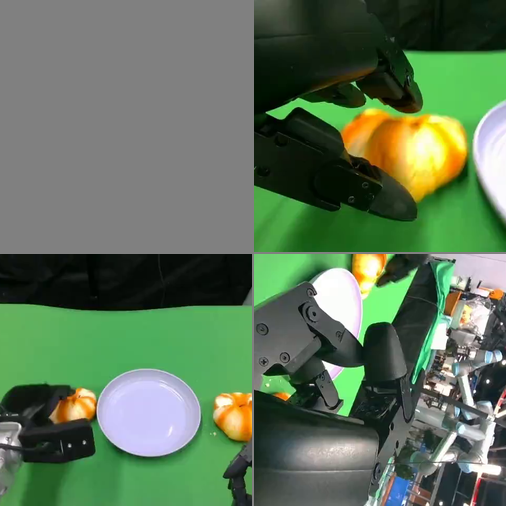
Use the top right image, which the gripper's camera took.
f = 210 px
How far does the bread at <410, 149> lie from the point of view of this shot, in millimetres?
132mm.
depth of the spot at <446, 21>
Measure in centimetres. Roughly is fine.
73cm.
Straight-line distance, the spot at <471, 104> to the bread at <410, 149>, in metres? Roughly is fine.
0.15m.
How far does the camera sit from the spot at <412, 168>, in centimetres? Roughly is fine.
13cm.
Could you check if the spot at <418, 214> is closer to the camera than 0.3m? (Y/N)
Y.
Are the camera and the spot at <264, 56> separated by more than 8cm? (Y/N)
N.
